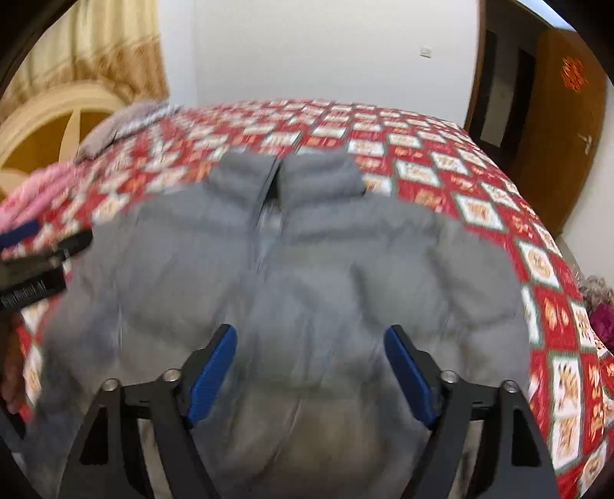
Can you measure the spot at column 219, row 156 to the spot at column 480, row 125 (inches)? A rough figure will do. Roughly 145in.
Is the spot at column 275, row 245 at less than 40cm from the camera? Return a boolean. True
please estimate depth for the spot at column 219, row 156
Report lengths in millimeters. Approximately 438mm.
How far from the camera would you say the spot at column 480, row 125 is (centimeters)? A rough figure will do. Approximately 229cm.
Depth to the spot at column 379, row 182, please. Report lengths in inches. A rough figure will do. It's roughly 14in from the lens.
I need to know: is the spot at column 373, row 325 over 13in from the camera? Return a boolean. False
